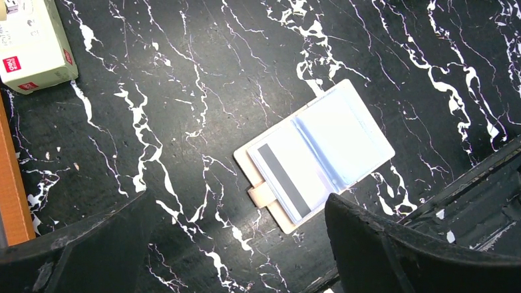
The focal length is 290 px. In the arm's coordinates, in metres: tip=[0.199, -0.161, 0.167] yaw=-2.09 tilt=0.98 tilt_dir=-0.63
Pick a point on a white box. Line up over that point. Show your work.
White box: pixel (25, 40)
Going straight down, the gripper lands at: (215, 193)
Error right in the image ≈ -0.171 m
Error up in the image ≈ 0.134 m
Image right, in the arm's axes = (cos(yaw), sin(yaw)) = (cos(-2.09), sin(-2.09)) = (-0.496, -0.868)
Image up, in the arm's axes = (-sin(yaw), cos(yaw)) = (0.868, -0.496)
Move = error right * image right + error up * image up = -0.171 * (-0.496, -0.868) + 0.134 * (0.868, -0.496) = (0.201, 0.082) m
New position = tip + move = (0.199, -0.161) + (0.201, 0.082) = (0.400, -0.079) m
Length of the move = sqrt(0.201^2 + 0.082^2) = 0.217 m
Lined up already (within 0.02 m)? 0.217 >= 0.02, so no
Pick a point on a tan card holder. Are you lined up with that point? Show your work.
Tan card holder: pixel (315, 156)
Going straight down, the gripper lands at: (215, 193)
Error right in the image ≈ 0.105 m
Error up in the image ≈ 0.039 m
Image right, in the arm's axes = (cos(yaw), sin(yaw)) = (cos(-2.09), sin(-2.09)) = (-0.496, -0.868)
Image up, in the arm's axes = (-sin(yaw), cos(yaw)) = (0.868, -0.496)
Move = error right * image right + error up * image up = 0.105 * (-0.496, -0.868) + 0.039 * (0.868, -0.496) = (-0.018, -0.110) m
New position = tip + move = (0.199, -0.161) + (-0.018, -0.110) = (0.181, -0.271) m
Length of the move = sqrt((-0.018)^2 + (-0.110)^2) = 0.111 m
Lined up (within 0.02 m)? 0.111 >= 0.02, so no
